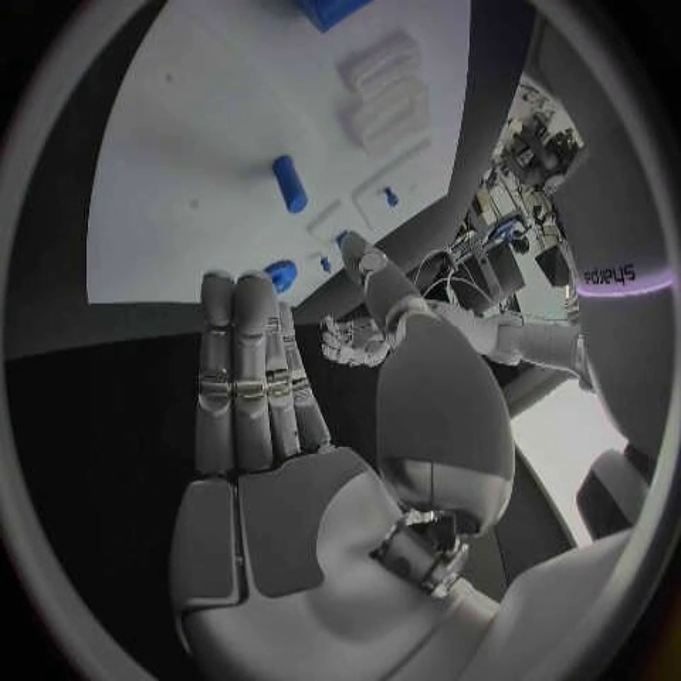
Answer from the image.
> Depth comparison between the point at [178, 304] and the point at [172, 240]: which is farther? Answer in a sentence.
Seen from the camera, of the point at [178, 304] and the point at [172, 240] the further one is the point at [178, 304].
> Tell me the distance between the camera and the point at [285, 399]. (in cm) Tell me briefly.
The depth of the point at [285, 399] is 9.4 cm.
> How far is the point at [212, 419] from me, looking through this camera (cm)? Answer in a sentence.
The distance between the lens and the point at [212, 419] is 7.1 cm.
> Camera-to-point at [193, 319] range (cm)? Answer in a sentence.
The point at [193, 319] appears at a camera distance of 26.2 cm.
